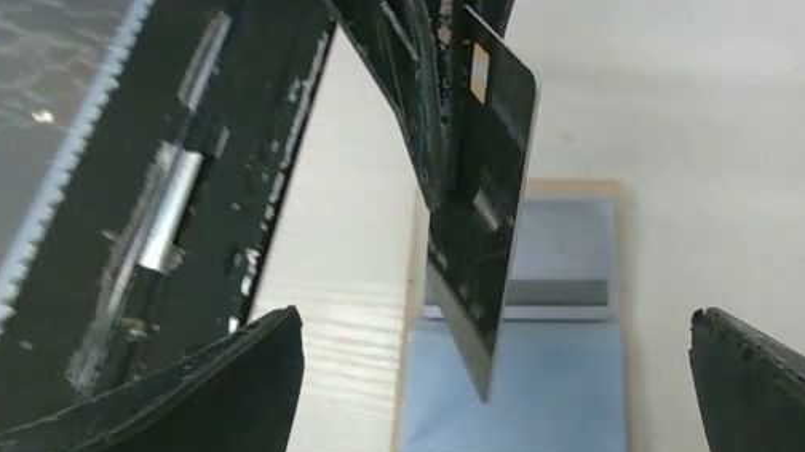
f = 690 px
(1) By how much, and which way, is the black credit card at (486,202) off to the side of the gripper? I need it in m. Number only. Positive means right.
Solution: -0.002
(2) How far is the black credit card at (486,202) beyond where the jaws currently end, along the gripper axis? I need it in m. Number only.
Solution: 0.025
